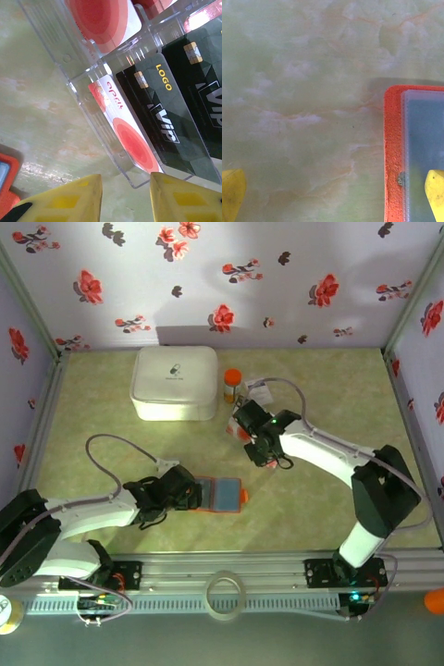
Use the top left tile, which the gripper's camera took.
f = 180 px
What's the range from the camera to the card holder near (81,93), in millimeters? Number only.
159
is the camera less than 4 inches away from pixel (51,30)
no
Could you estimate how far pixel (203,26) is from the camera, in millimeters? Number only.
80
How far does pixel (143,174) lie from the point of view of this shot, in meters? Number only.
0.177
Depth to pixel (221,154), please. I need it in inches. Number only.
4.5
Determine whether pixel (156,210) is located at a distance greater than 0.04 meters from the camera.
yes
